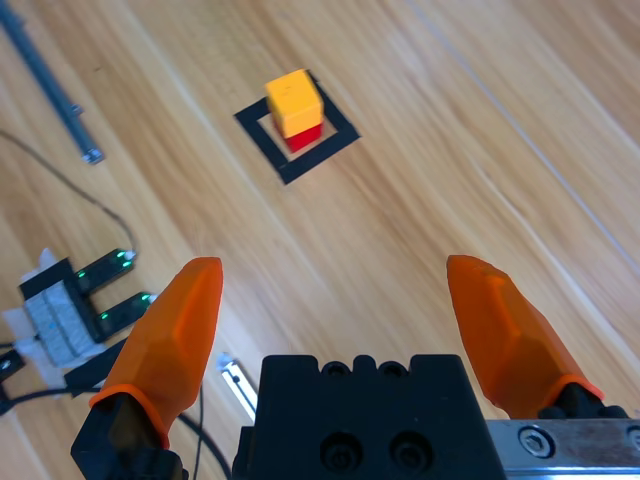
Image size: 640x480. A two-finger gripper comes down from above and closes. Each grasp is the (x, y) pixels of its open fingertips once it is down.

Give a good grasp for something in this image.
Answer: [[264, 135], [326, 93]]

